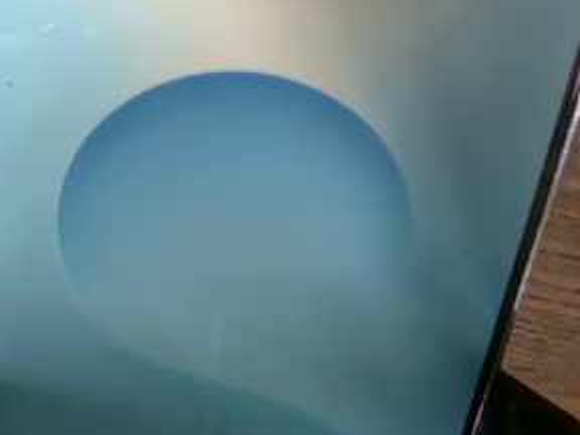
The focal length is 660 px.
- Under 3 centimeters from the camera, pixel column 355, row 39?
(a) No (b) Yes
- a
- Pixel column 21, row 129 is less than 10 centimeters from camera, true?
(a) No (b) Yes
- b
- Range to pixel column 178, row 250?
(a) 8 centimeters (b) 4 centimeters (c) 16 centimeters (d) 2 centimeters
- a
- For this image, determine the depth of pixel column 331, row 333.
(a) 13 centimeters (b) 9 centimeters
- b
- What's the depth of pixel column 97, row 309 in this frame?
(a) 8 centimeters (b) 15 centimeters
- a
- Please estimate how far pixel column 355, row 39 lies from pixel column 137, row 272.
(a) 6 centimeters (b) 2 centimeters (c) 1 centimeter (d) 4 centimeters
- d
